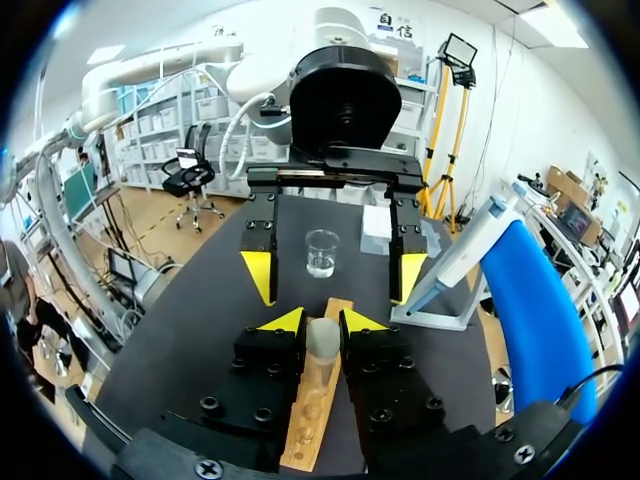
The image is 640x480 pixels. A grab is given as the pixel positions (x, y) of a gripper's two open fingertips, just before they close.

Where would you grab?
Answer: [[300, 250], [342, 252]]

